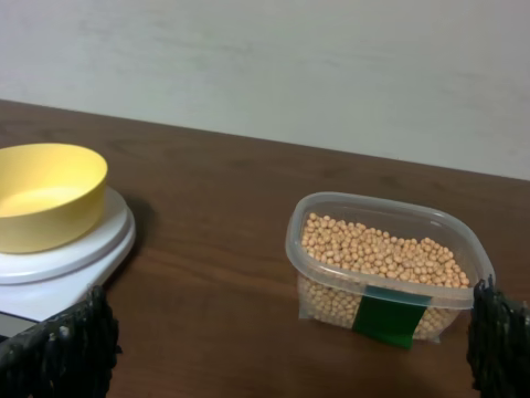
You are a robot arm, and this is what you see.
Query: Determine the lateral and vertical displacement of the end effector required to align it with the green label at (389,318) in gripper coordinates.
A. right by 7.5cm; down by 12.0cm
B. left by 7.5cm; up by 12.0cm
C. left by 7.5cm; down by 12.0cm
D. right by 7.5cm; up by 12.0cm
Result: A
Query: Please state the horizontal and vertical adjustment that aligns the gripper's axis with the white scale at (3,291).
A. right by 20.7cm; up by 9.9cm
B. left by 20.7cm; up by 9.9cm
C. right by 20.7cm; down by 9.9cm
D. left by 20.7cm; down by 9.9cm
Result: D
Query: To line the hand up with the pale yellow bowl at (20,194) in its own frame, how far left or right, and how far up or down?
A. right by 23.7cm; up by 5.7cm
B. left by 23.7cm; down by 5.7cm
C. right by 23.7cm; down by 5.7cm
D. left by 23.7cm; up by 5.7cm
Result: B
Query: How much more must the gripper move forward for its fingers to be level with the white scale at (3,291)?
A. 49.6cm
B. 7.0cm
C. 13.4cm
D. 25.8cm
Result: C
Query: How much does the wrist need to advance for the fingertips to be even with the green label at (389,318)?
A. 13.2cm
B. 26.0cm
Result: A
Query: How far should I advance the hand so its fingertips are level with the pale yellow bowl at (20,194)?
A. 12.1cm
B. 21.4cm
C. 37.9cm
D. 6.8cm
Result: B
